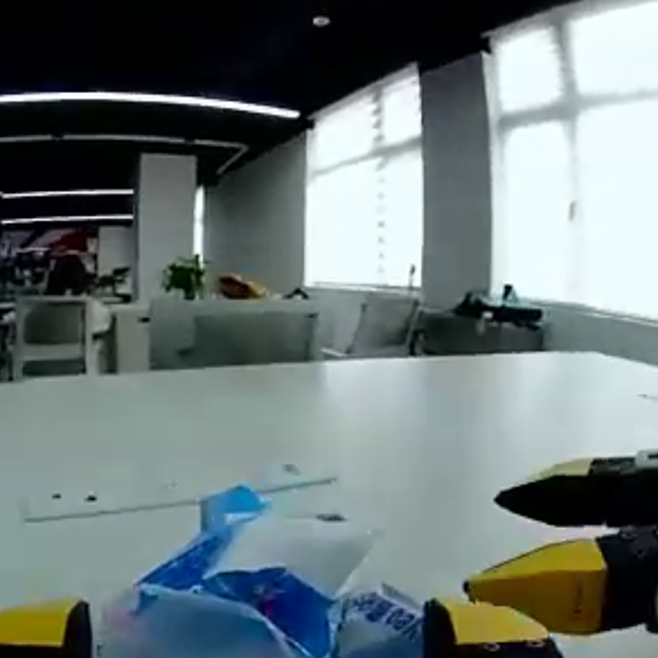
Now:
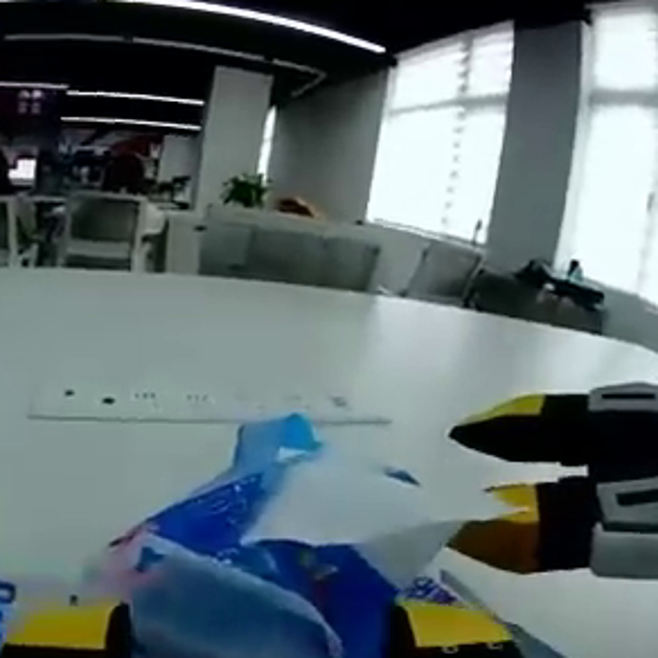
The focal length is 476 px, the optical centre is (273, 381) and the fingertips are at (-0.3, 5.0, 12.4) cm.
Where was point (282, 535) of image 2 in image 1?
[232, 568]
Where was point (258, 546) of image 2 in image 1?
[214, 577]
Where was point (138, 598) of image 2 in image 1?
[140, 631]
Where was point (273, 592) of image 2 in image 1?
[230, 606]
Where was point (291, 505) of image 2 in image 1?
[240, 550]
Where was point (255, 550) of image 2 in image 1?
[213, 580]
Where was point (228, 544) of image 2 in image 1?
[196, 581]
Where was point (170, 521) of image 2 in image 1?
[158, 576]
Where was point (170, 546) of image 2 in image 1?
[157, 588]
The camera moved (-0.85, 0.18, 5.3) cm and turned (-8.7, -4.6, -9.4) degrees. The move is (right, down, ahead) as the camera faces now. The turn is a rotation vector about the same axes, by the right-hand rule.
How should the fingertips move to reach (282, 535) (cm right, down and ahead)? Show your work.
Same point in image 1: (232, 568)
Lens distortion: too large to triangulate
Estimated depth: about 13.4 cm
Right of the camera: about 0.3 cm
Down from the camera: about 4.5 cm
Offset = (right, down, depth) - fingertips = (0.3, 4.5, 13.4) - (-0.3, 5.0, 12.4) = (0.6, -0.5, 1.0) cm
Between the fingers? maybe
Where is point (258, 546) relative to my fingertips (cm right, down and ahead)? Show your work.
Same point in image 1: (214, 577)
Lens distortion: too large to triangulate
Estimated depth: about 13.2 cm
Right of the camera: about -0.5 cm
Down from the camera: about 4.8 cm
Offset = (right, down, depth) - fingertips = (-0.5, 4.8, 13.2) - (-0.3, 5.0, 12.4) = (-0.2, -0.2, 0.8) cm
Between the fingers? maybe
